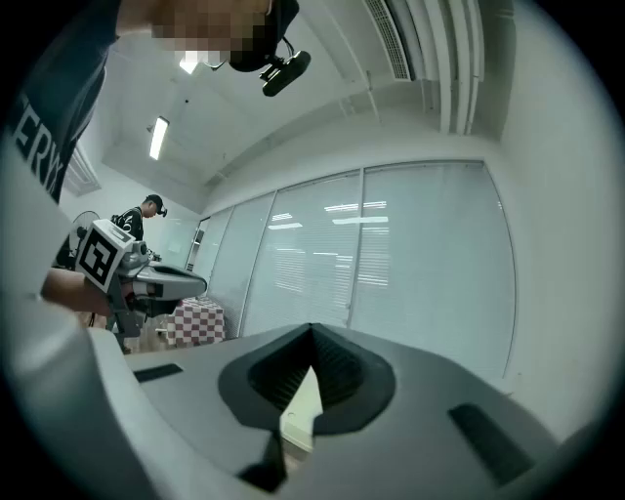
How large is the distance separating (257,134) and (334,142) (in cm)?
129.3

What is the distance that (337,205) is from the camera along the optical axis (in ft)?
4.006

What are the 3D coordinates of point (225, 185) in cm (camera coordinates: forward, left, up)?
(284.4, 196.1, 143.3)

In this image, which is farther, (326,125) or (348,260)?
(326,125)

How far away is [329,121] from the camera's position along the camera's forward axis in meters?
1.673

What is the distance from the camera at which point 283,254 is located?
134.5 cm

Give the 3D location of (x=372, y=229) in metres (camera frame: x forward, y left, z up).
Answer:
(1.008, -0.423, 0.140)

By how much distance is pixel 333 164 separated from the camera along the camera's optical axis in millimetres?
1370

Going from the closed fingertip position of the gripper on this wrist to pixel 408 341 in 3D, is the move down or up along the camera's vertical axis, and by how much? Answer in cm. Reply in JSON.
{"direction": "down", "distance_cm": 47.5}

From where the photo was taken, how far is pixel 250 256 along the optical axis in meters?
1.580

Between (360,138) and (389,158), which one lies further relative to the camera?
(360,138)

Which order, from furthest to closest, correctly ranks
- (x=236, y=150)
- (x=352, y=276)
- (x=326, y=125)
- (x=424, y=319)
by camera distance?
(x=236, y=150)
(x=326, y=125)
(x=352, y=276)
(x=424, y=319)

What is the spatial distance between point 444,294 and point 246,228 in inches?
80.85

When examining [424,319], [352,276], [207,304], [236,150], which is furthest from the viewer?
[236,150]

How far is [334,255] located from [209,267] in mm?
2075

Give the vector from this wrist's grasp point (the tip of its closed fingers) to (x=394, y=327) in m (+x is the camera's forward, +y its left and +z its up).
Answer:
(0.643, -0.483, -0.409)

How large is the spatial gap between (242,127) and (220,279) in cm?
229.8

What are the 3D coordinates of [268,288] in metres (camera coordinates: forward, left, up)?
(1.317, 0.422, -0.364)

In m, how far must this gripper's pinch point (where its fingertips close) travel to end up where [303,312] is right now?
1.058

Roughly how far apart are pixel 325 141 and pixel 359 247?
1427 mm

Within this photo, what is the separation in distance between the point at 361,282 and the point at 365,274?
5.8 centimetres

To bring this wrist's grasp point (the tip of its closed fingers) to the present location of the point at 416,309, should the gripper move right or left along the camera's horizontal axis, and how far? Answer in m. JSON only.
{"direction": "right", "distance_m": 0.603}

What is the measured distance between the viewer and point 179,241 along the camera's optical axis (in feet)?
9.040

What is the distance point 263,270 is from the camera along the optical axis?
1413mm

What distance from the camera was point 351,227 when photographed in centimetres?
109.6

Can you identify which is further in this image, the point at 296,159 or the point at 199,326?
the point at 296,159

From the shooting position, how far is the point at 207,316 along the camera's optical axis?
1.250m
